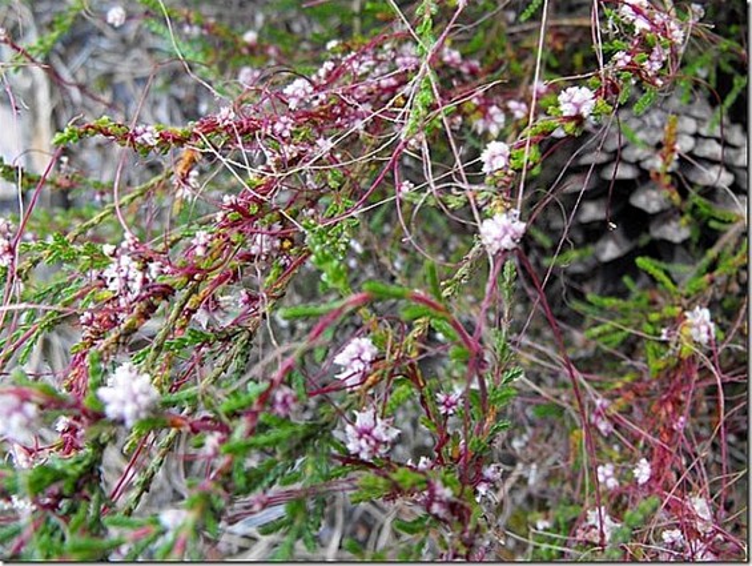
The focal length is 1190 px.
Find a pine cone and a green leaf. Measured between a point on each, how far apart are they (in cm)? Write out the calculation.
Pine cone: pixel (639, 188), depth ≈ 27.2 cm
Green leaf: pixel (386, 290), depth ≈ 17.5 cm
Difference across the image ≈ 6.3 cm
Depth difference = 27.2 - 17.5 = 9.7 cm
Straight-line distance = √(difference across the image² + depth difference²) = √(6.3² + 9.7²) = 11.6 cm
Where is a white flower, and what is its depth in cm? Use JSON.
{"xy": [128, 394], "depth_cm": 17.1}
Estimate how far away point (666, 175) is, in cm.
26.5
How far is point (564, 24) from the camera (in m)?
0.276
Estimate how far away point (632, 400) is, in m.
0.259
